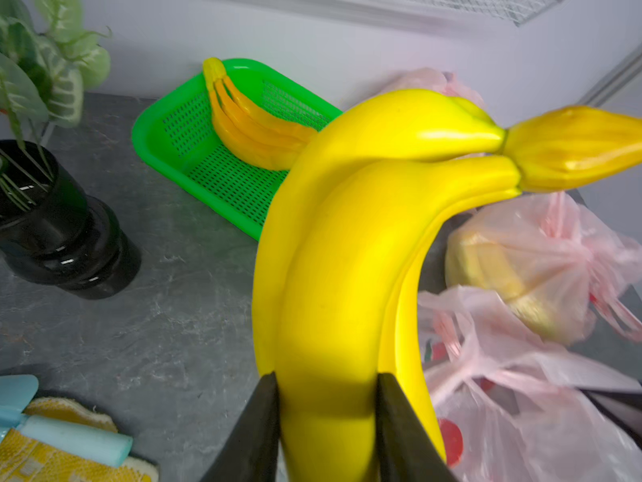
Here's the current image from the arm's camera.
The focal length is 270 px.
The surface at [14, 17] lies at a distance from the surface at [61, 115] of about 72 mm.
In this image, the depth of the surface at [61, 115] is roughly 227 mm.
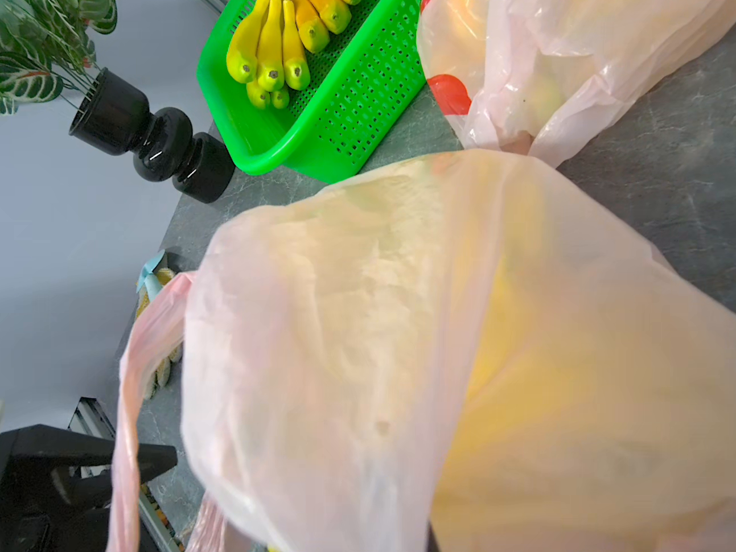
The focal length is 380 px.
The surface at [275, 155] lies at a distance from the surface at [53, 243] of about 507 mm.
In this image, the depth of the surface at [126, 201] is roughly 655 mm.
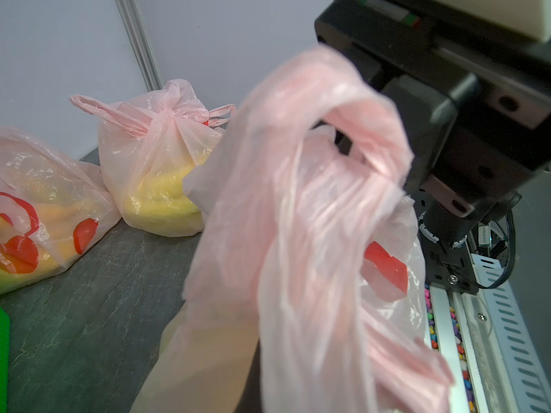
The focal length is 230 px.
The surface at [195, 162] lies at a distance from the surface at [201, 146] of about 31 mm.
In this image, the depth of the surface at [243, 17] is roughly 544 mm.
